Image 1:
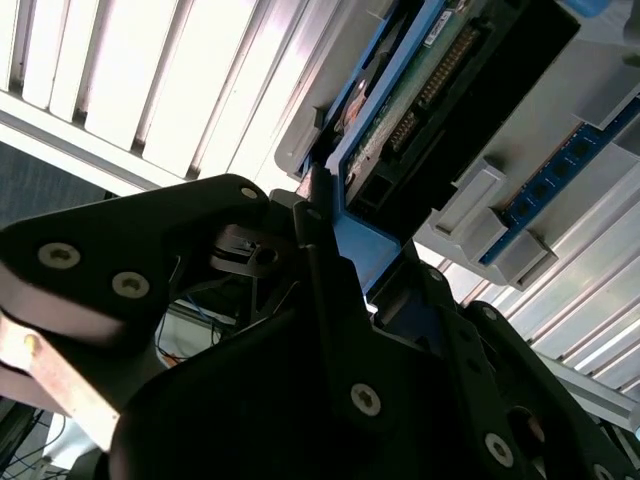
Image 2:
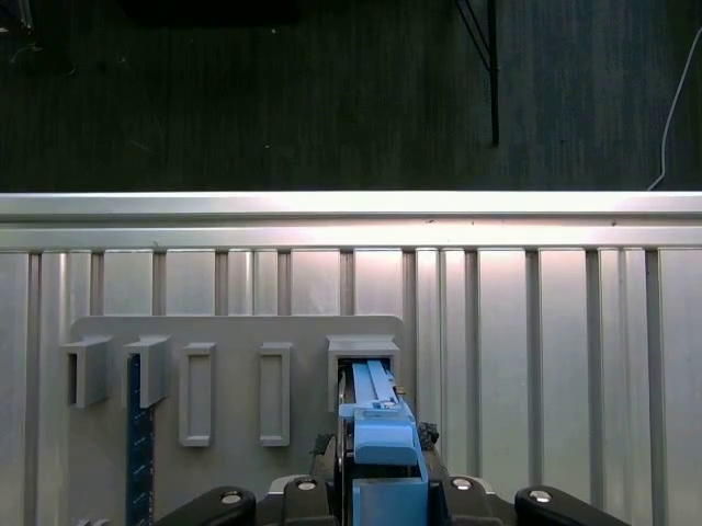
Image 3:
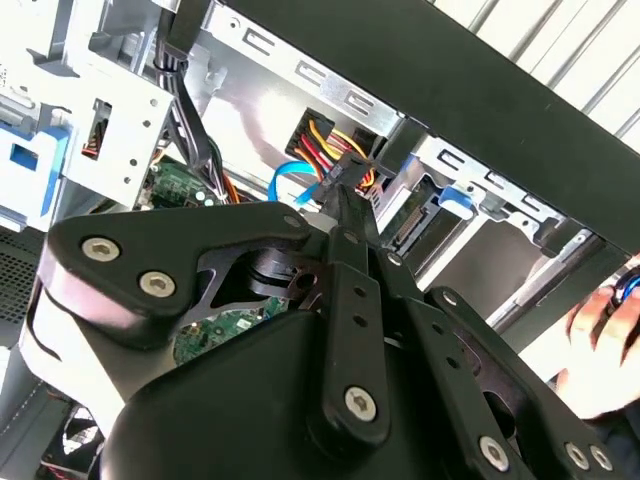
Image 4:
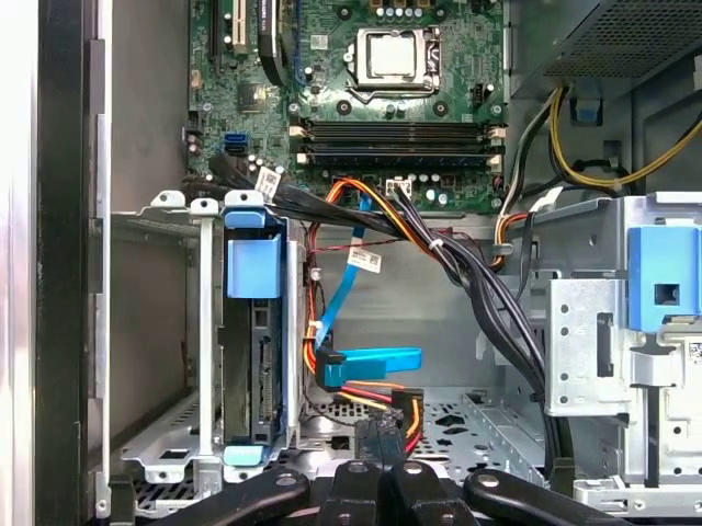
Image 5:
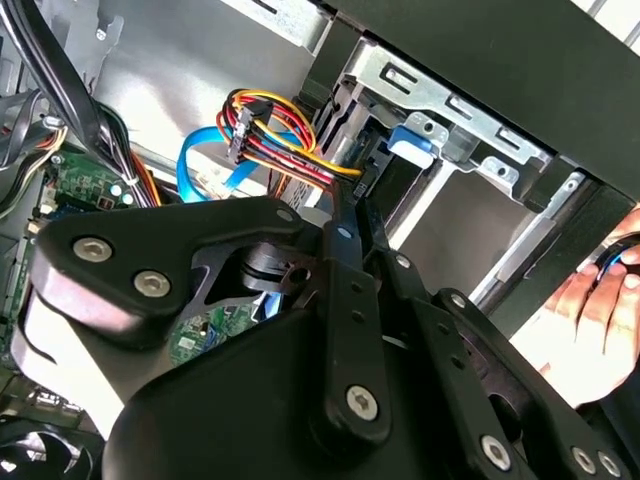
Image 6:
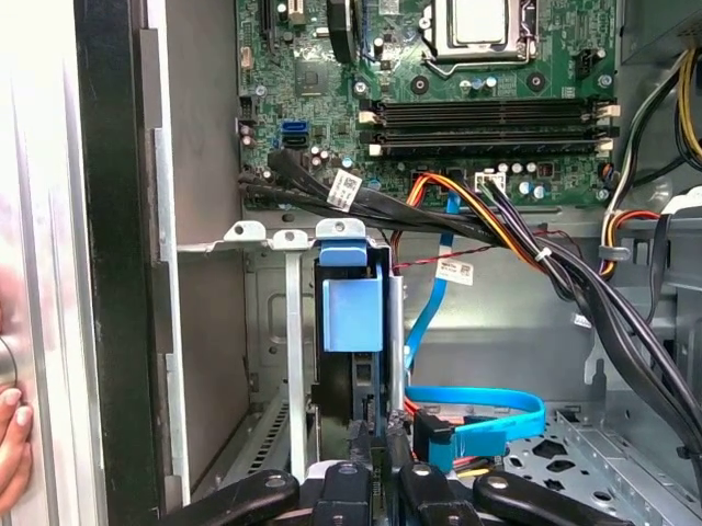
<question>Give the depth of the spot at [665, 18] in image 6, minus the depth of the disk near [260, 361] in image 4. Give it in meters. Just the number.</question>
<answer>0.044</answer>
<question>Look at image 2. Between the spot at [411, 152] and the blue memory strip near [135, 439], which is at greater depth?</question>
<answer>spot at [411, 152]</answer>
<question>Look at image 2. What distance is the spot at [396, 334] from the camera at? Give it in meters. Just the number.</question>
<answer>0.270</answer>
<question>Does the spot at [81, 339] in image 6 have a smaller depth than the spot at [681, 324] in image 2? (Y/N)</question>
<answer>N</answer>
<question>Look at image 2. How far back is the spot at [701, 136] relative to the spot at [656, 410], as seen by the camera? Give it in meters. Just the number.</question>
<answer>0.859</answer>
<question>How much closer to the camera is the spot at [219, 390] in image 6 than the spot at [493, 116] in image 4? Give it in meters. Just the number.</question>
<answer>0.089</answer>
